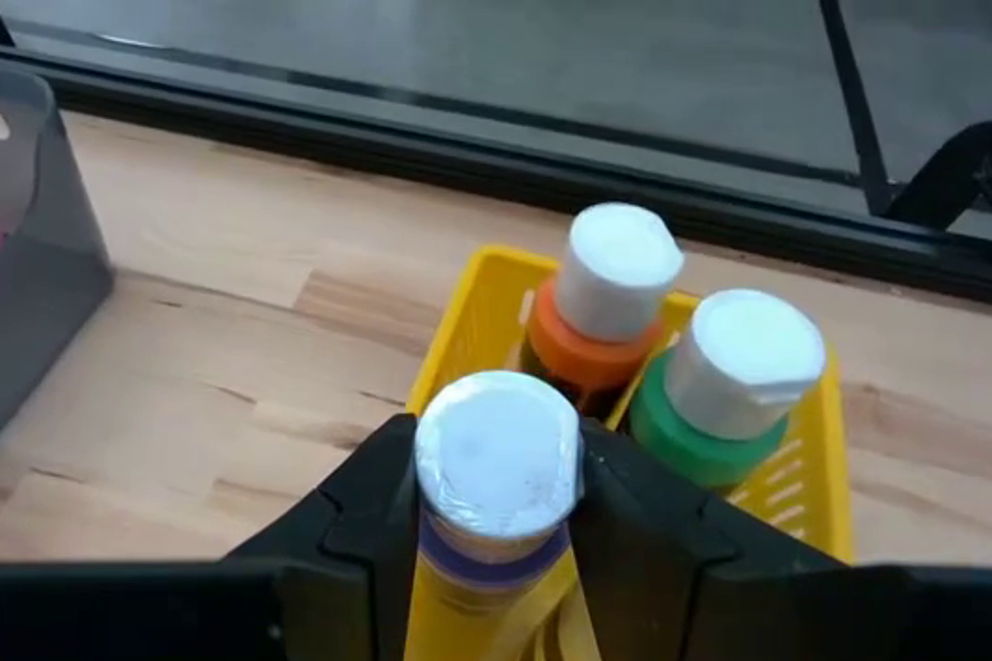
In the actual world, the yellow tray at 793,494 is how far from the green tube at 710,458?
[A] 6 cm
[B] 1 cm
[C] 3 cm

A

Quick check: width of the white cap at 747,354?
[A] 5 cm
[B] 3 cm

B

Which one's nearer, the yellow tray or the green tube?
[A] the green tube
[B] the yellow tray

A

